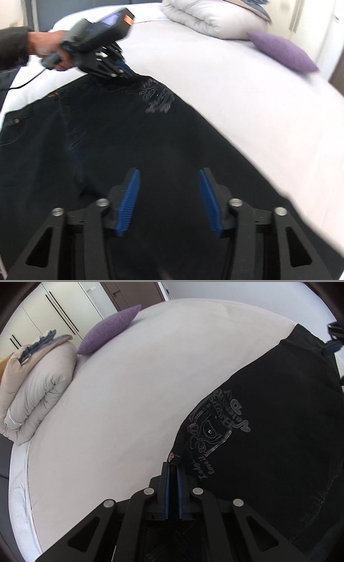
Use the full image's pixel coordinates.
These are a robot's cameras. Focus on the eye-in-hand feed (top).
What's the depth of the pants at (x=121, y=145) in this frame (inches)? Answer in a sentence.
The pants at (x=121, y=145) sits 9.8 in from the camera.
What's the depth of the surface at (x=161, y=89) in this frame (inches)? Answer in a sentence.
The surface at (x=161, y=89) sits 13.8 in from the camera.
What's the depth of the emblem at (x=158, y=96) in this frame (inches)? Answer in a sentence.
The emblem at (x=158, y=96) sits 13.1 in from the camera.
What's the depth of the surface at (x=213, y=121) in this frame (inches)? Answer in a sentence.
The surface at (x=213, y=121) sits 12.4 in from the camera.
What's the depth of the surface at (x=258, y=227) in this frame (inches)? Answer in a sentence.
The surface at (x=258, y=227) sits 2.6 in from the camera.
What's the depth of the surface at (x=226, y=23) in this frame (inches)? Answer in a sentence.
The surface at (x=226, y=23) sits 28.7 in from the camera.
